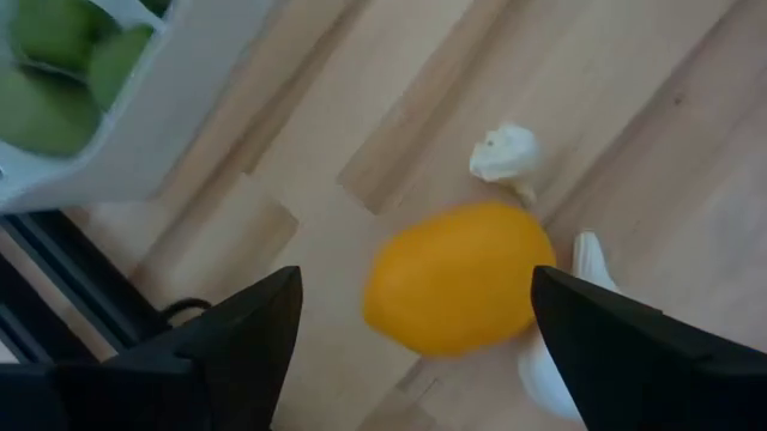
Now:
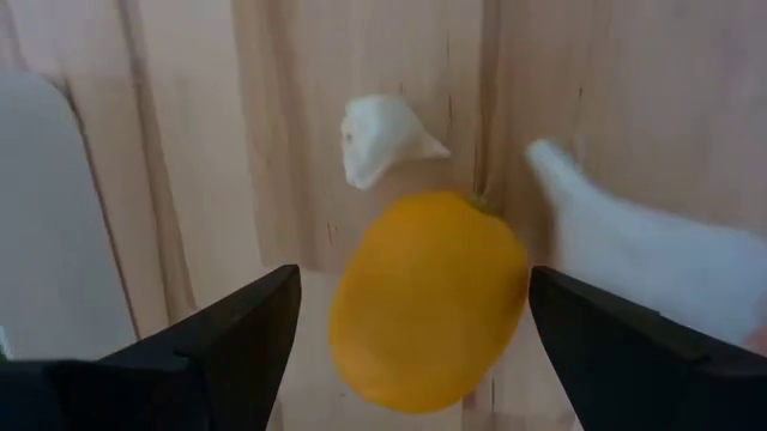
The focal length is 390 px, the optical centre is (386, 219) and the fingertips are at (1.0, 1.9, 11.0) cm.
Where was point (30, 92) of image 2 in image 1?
out of view
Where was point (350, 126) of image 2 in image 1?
[496, 138]
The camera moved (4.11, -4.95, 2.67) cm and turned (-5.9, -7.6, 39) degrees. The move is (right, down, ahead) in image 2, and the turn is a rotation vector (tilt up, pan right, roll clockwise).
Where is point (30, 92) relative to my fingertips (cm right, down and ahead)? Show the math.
In image 1: out of view, so can't triangulate
Depth ≈ 16.7 cm
Right of the camera ≈ -15.5 cm
Down from the camera ≈ -5.5 cm
From the fingertips = (right, down, depth) - fingertips = (-15.5, -5.5, 16.7) - (1.0, 1.9, 11.0) = (-16.5, -7.4, 5.7) cm
Between the fingers? no
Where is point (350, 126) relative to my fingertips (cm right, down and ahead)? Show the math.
In image 1: (496, 138)
Lens distortion: small
Corrected for the turn = (496, 138) rotated by (5.9, 7.6, -39) degrees = (459, 21)
Shift in x = 459 - 350 = 109 px
Pixels from centre = 459 - 386 = 73 px
Depth = (focal length × move right - pixels from centre × move ahead) / shift = (390 × 4.11 - 73 × 2.67) / 109 = (1602.9 - 194.91) / 109 = 1407.99 / 109 = 12.9 cm
Right of the camera = (x - centre x) × depth / focal length = (350 - 386) × 12.9 / 390 = -1.2 cm
Down from the camera = (y - centre y) × depth / focal length = (126 - 219) × 12.9 / 390 = -3.1 cm
From the fingertips = (right, down, depth) - fingertips = (-1.2, -3.1, 12.9) - (1.0, 1.9, 11.0) = (-2.2, -5.0, 1.9) cm
Between the fingers? no
